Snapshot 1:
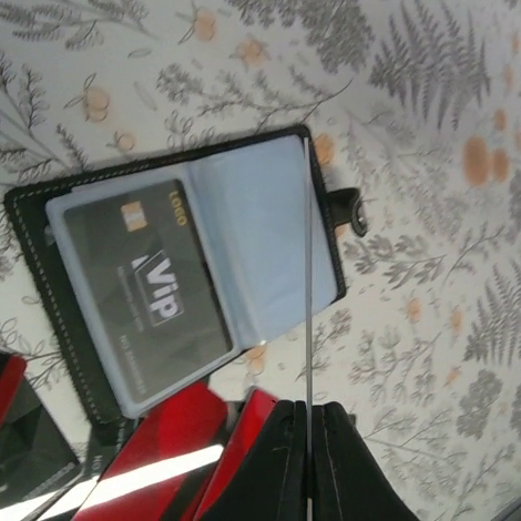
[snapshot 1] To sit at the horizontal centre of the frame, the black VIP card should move right.
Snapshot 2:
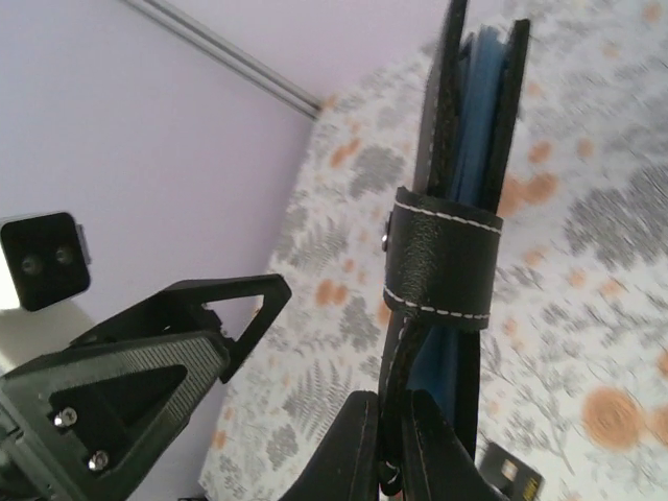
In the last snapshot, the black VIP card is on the right.
